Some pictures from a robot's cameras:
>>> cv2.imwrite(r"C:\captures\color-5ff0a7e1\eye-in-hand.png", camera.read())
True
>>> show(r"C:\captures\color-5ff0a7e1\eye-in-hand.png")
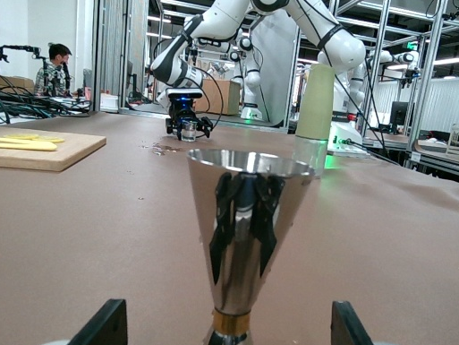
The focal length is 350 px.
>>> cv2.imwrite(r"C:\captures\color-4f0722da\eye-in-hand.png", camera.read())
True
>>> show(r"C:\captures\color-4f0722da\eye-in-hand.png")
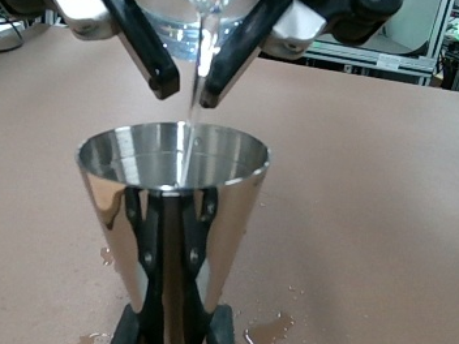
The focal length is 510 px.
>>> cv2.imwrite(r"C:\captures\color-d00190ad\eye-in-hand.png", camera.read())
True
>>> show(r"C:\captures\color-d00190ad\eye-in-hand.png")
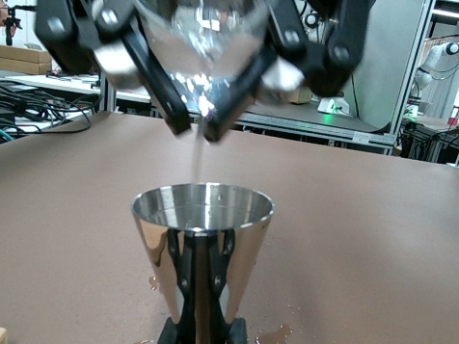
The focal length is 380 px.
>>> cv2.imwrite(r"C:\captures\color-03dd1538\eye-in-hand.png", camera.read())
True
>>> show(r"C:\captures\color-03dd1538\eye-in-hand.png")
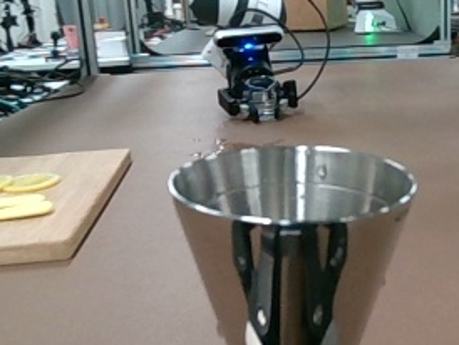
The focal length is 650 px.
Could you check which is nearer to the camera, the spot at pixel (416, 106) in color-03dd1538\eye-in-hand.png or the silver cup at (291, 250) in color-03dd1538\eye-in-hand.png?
The silver cup at (291, 250) in color-03dd1538\eye-in-hand.png is closer to the camera.
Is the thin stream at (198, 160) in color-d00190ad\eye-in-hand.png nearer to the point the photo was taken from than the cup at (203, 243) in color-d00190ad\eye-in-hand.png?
nope
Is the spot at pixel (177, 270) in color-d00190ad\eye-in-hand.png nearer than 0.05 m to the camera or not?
nope
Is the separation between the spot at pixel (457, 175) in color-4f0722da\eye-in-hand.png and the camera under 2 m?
yep
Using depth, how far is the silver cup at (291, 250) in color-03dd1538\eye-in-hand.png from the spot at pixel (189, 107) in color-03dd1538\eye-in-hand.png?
roughly 1.171 m
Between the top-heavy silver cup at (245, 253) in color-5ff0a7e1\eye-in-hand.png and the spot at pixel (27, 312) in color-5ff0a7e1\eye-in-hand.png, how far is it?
Best guess: 0.162 m.
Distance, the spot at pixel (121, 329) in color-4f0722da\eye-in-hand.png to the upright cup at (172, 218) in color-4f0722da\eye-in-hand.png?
roughly 0.047 m
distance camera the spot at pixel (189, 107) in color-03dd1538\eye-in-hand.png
Estimated at 1.269 m.
